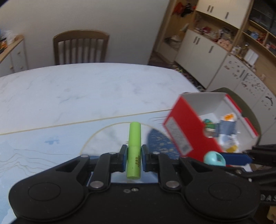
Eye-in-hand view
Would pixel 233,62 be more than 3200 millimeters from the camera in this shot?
No.
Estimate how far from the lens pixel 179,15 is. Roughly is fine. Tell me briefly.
Roughly 2158 millimeters from the viewpoint.
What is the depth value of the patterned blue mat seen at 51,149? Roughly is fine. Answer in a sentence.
Its depth is about 227 millimeters.
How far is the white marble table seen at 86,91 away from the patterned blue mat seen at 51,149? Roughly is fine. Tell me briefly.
Around 209 millimeters, point to point.
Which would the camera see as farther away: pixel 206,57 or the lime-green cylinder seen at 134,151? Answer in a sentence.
Pixel 206,57 is more distant.
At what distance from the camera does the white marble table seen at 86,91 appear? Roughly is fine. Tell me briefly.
Looks like 369 millimeters.
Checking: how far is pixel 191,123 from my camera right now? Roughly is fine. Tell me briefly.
About 261 millimeters.
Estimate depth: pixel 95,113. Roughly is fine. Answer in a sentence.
I'd estimate 325 millimeters.
